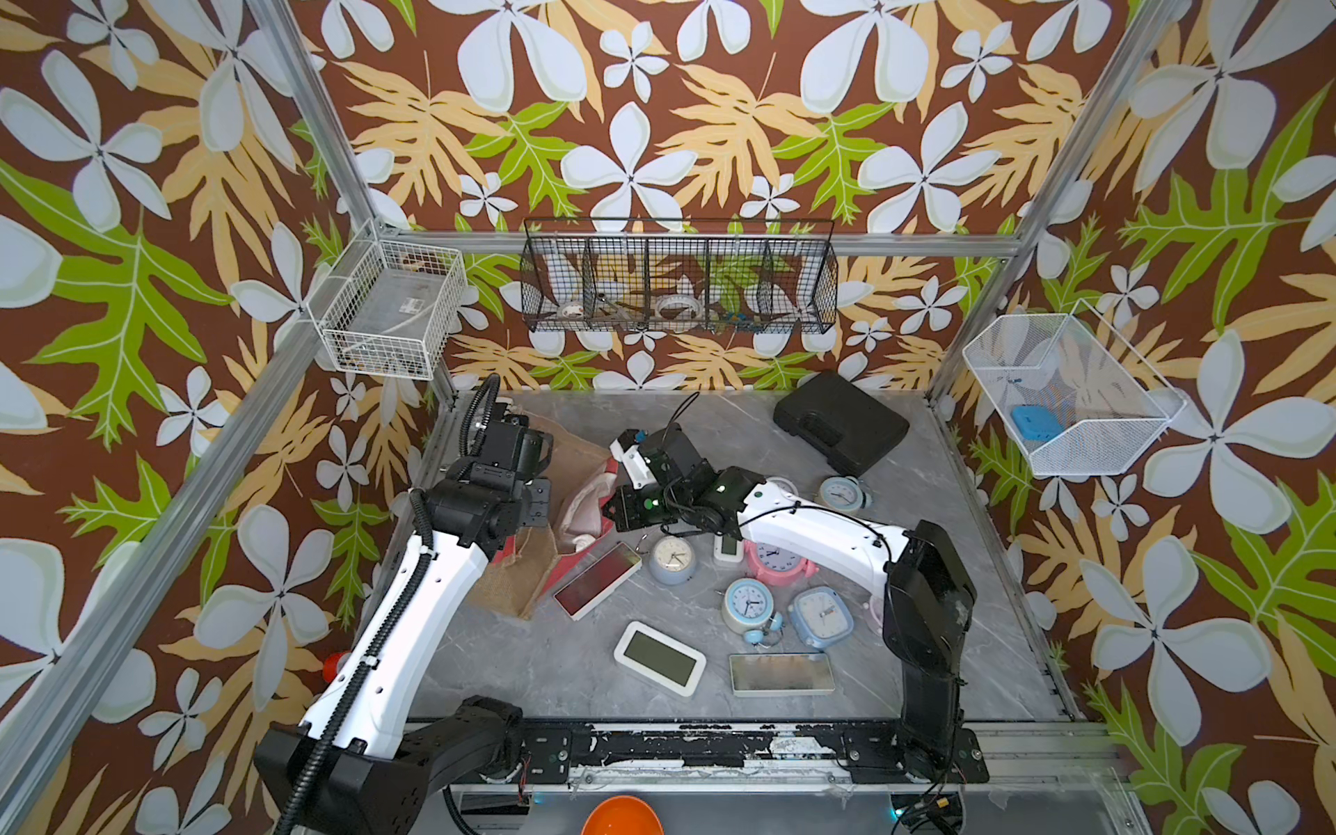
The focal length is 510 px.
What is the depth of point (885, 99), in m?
0.781
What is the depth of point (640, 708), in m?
0.800
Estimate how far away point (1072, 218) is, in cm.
85.2
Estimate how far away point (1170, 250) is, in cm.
67.8
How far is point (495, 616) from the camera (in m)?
0.887
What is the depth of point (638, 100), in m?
0.778
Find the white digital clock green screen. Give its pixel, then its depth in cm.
(666, 662), 79.9 cm
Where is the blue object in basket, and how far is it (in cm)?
(1037, 423), 81.9 cm
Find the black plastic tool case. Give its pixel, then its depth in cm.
(846, 426), 109.0 cm
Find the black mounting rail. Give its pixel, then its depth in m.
(547, 753), 0.752 m
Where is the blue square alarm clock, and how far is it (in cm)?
(821, 618), 85.7 cm
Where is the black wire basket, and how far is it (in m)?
(781, 275), 0.983 m
